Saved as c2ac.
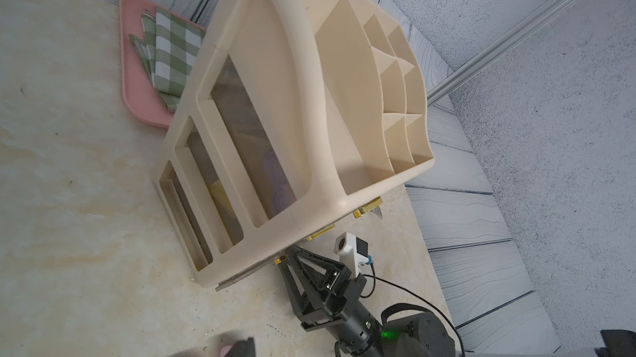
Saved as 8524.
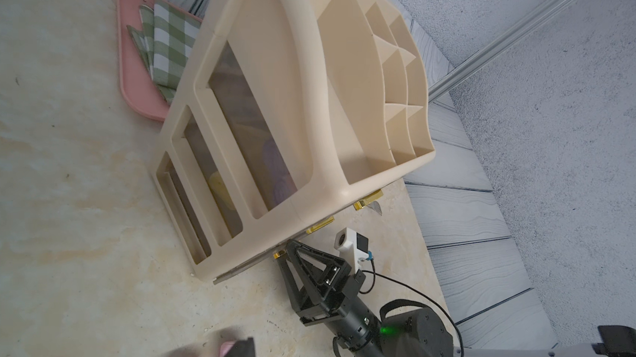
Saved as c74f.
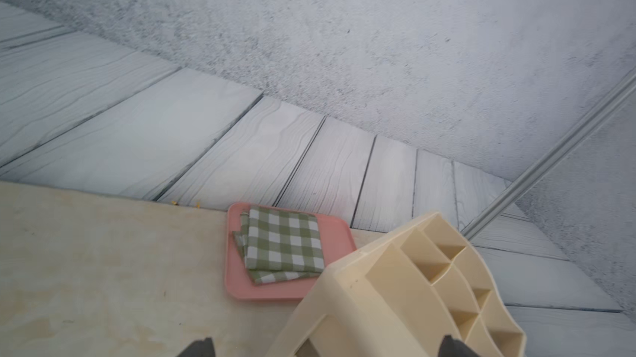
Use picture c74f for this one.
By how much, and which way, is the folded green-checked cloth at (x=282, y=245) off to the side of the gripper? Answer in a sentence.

It comes to 73 mm to the left.

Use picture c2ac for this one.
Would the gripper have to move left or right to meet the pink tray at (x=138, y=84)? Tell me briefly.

Left.

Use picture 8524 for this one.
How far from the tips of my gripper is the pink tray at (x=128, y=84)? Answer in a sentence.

The gap is 396 mm.

